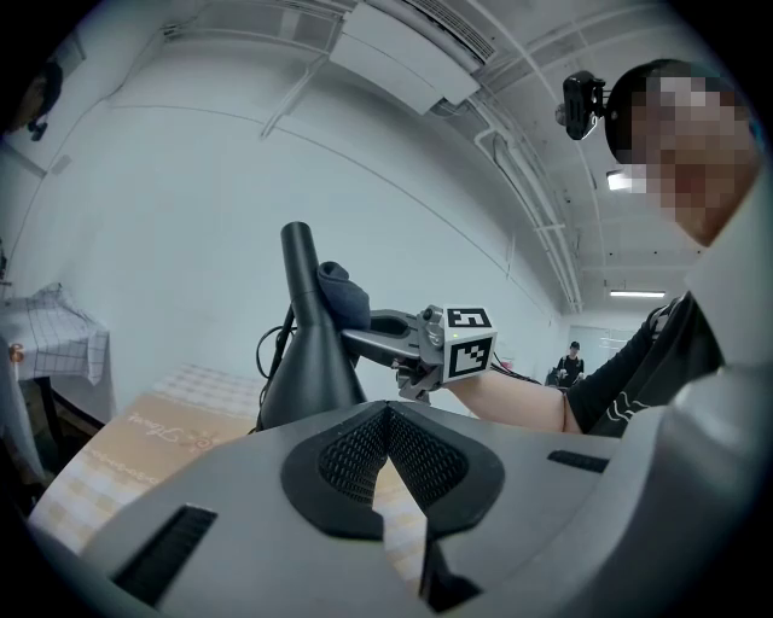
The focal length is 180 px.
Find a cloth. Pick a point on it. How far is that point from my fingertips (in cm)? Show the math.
Where the fingertips would meet: pixel (397, 394), depth ≈ 11.0 cm
Cloth: pixel (347, 299), depth ≈ 20.3 cm
Forward = object depth - fingertip depth = 20.3 - 11.0 = 9.3 cm
Right of the fingertips ≈ -5.0 cm
Down from the fingertips ≈ -6.5 cm
Straight-line distance = √(forward² + right² + down²) = √(9.3² + (-5.0)² + (-6.5)²) = 12.4 cm
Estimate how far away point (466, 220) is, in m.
1.594
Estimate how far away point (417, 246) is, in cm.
129.5
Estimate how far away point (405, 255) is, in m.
1.242
